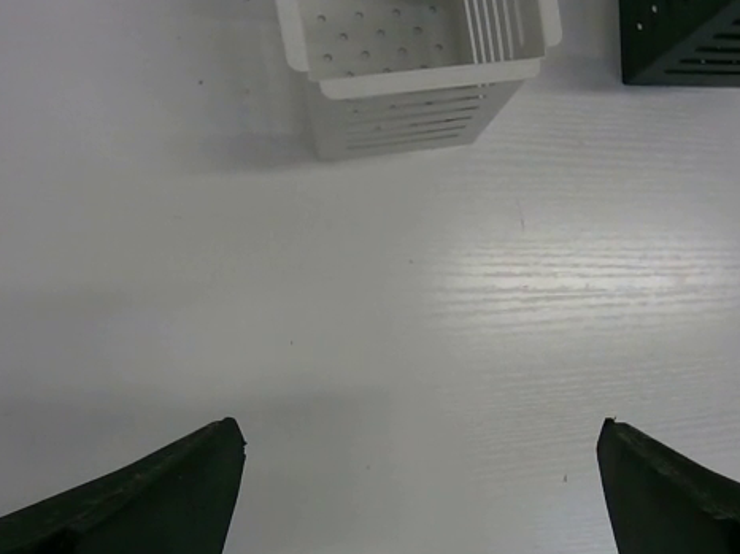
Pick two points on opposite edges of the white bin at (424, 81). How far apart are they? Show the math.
Physical size ≈ 7.5 cm
Edge pixels: (291, 68), (539, 68)
Apparent size = 539 - 291 = 248 px
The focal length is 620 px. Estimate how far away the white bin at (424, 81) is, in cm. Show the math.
Distance from the camera = focal length · physical size / apparent size = 620 · 7.5 / 248 = 18.8 cm
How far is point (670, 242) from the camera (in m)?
0.32
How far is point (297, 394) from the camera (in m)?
0.29
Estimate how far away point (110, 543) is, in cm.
9.2
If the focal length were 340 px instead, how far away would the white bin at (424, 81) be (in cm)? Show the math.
Distance from the camera = focal length · physical size / apparent size = 340 · 7.5 / 248 = 10.3 cm
